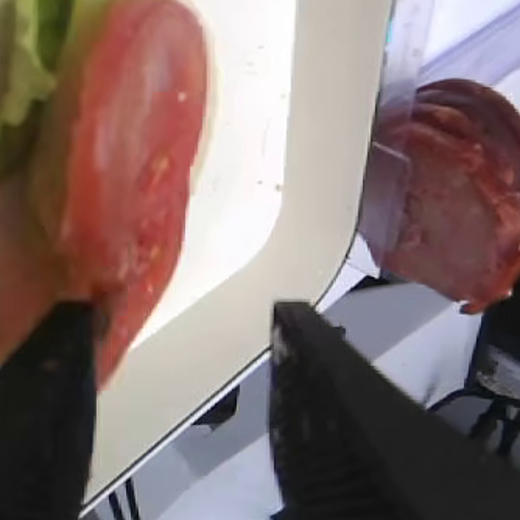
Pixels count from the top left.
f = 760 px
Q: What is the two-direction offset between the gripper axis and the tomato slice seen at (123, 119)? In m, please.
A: 0.010 left, then 0.034 up
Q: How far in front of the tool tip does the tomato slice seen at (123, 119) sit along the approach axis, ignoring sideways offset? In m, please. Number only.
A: 0.017
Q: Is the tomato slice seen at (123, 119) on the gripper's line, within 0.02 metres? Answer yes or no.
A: No
